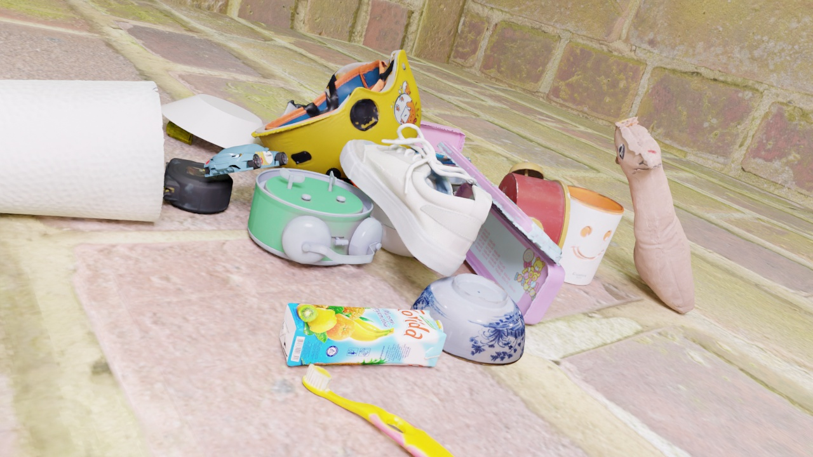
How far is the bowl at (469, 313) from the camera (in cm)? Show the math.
Opposite edges: (412, 308), (519, 309)
True size ~ 9.9 cm
Apparent size = sqrt((519 - 412)**2 + (309 - 308)**2) = 107 px
Focal length ~ 580 px
Depth = focal length * true size / apparent size = 580 * 9.9 / 107 = 53.7 cm
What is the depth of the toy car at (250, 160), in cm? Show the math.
Opposite edges: (203, 167), (285, 154)
True size ~ 8.9 cm
Apparent size = sqrt((285 - 203)**2 + (167 - 154)**2) = 83 px
Depth = focal length * true size / apparent size = 580 * 8.9 / 83 = 62.2 cm
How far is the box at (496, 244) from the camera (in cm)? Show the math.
Opposite edges: (438, 151), (564, 278)
True size ~ 19.5 cm
Apparent size = sqrt((564 - 438)**2 + (278 - 151)**2) = 179 px
Depth = focal length * true size / apparent size = 580 * 19.5 / 179 = 63.2 cm
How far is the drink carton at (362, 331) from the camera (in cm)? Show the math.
Opposite edges: (279, 334), (446, 335)
True size ~ 13.0 cm
Apparent size = sqrt((446 - 279)**2 + (335 - 334)**2) = 167 px
Depth = focal length * true size / apparent size = 580 * 13.0 / 167 = 45.1 cm
